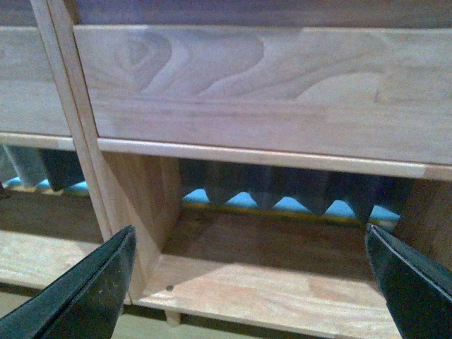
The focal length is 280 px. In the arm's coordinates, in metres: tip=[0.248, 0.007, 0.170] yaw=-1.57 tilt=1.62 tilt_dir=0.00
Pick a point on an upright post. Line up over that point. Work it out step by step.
Upright post: pixel (78, 126)
Going straight down, the gripper lands: below the picture
Gap right in the picture ≈ -0.204 m
Gap up in the picture ≈ 0.275 m
Picture right, in the arm's axes = (cos(yaw), sin(yaw)) = (cos(-1.57), sin(-1.57)) = (0.001, -1.000)
Picture up, in the arm's axes = (-sin(yaw), cos(yaw)) = (1.000, 0.001)
Move = gap right × picture right + gap up × picture up = -0.204 × (0.001, -1.000) + 0.275 × (1.000, 0.001) = (0.275, 0.204) m
New position = tip + move = (0.248, 0.007) + (0.275, 0.204) = (0.523, 0.211) m
Distance to move = √(0.275² + 0.204²) = 0.342 m
Lined up to begin with (within 0.02 m)? 0.342 ≥ 0.02, so no
